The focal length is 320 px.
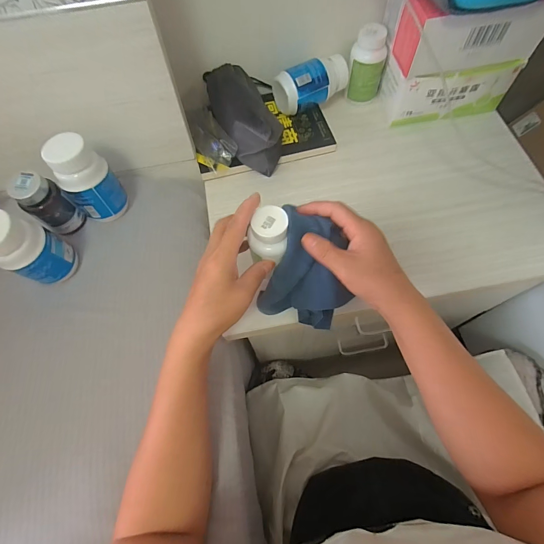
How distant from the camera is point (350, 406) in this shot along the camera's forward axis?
1.793ft

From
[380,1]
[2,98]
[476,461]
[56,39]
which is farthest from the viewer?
[380,1]

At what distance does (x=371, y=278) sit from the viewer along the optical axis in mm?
300

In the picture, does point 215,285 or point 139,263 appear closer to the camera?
point 215,285

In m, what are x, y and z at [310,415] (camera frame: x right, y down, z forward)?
(0.064, 0.236, 0.523)

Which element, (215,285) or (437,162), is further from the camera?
(437,162)

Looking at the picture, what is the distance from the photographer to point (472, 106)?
49.7 cm

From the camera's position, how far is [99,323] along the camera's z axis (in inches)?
15.99

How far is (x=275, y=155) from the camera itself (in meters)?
0.47

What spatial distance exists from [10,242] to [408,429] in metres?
0.60

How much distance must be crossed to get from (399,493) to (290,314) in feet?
0.80

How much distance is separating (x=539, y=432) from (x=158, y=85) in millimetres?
523

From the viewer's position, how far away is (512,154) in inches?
18.39

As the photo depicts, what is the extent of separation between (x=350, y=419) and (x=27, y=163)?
61.4 centimetres

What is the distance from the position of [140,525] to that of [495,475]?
30.9 cm

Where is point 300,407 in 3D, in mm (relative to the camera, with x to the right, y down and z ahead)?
(47, 227, 532)

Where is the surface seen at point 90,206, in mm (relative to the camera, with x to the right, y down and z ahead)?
(-235, -84, 411)

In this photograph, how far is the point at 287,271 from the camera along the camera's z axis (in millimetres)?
345

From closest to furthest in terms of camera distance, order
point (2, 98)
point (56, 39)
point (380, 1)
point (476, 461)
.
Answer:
point (476, 461), point (56, 39), point (2, 98), point (380, 1)

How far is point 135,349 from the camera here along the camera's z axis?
39.4cm

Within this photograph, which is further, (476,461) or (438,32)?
(438,32)

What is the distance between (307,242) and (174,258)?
199mm

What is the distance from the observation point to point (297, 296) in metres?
0.36
